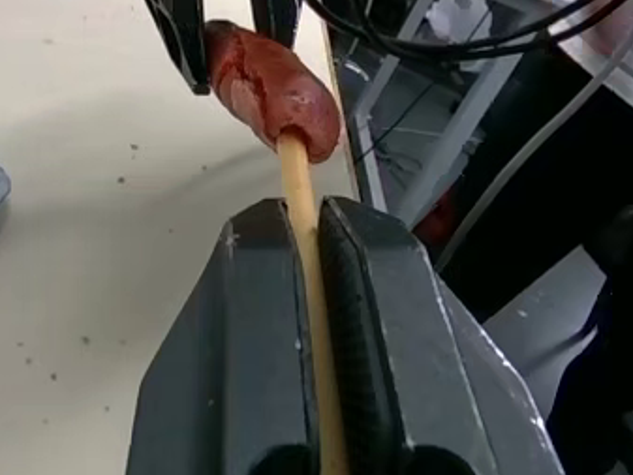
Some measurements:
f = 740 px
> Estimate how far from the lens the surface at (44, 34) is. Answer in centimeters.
37.7 centimeters
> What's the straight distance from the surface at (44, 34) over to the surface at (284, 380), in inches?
14.4 inches
